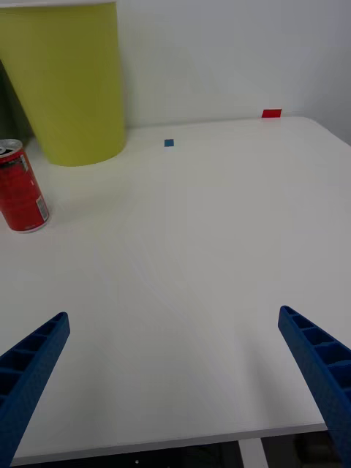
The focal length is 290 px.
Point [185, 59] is 132 mm above the table.
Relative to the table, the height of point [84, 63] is 159 mm.
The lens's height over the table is 219 mm.
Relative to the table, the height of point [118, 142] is 22 mm.
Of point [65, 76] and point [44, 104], point [44, 104] is lower.
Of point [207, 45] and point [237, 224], point [207, 45] is higher.
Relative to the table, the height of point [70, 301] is 0 mm.
